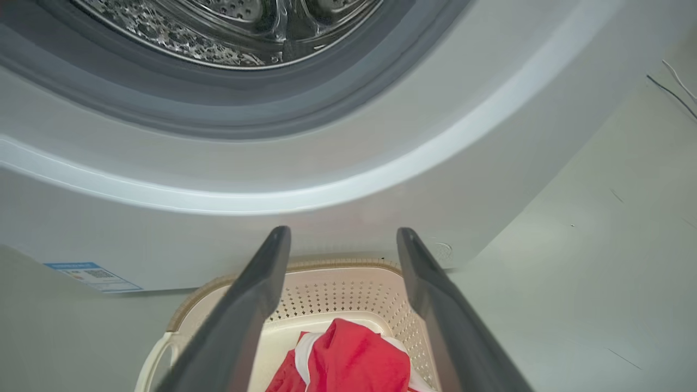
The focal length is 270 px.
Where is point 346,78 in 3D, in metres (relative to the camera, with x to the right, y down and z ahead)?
(-0.002, -0.108, 0.220)

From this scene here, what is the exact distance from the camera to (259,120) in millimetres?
249

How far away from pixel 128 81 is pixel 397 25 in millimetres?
218

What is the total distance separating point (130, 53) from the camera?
20.1cm

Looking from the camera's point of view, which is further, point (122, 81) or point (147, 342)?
point (147, 342)

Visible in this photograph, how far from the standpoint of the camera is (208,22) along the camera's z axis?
187mm

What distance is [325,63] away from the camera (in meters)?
0.212

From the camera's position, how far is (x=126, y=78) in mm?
209

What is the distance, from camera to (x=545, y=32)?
0.175 m

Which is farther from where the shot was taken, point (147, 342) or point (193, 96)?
point (147, 342)

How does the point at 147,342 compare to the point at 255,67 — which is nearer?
the point at 255,67

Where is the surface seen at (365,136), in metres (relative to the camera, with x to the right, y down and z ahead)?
(0.016, -0.068, 0.253)

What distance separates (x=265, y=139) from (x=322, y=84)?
73mm

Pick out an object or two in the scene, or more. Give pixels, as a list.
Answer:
- steel drum [228, 26]

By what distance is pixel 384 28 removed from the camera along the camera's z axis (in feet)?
0.630

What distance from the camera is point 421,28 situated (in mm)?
192

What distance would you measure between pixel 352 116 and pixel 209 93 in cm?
12.7

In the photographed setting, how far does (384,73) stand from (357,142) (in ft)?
0.214
